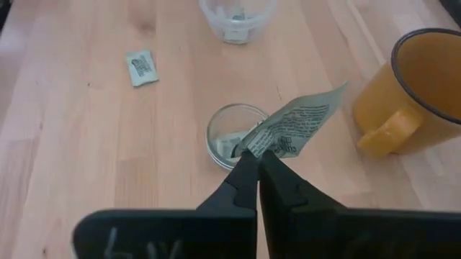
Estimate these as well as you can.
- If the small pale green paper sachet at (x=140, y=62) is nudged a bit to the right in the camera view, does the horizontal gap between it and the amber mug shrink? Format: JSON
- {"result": "yes"}
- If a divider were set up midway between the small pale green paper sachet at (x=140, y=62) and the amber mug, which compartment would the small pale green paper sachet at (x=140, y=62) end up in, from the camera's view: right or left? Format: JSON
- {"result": "left"}
